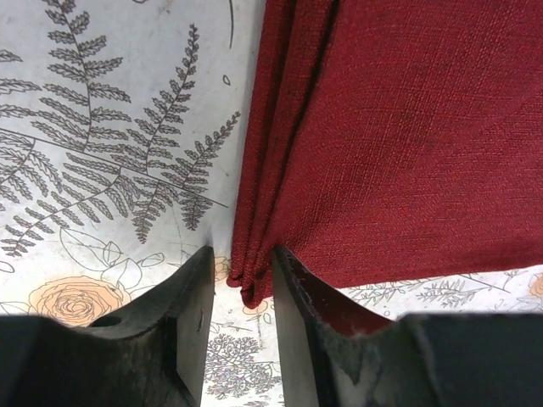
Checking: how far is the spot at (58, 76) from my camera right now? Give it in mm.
Approx. 93mm.

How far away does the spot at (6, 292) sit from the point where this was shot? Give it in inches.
Approx. 5in.

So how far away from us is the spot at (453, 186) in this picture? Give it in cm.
Approx. 16cm.

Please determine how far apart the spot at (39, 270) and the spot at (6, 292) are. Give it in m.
Approx. 0.02m.

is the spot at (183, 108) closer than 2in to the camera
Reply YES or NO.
NO.

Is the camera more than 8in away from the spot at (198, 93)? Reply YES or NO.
NO.

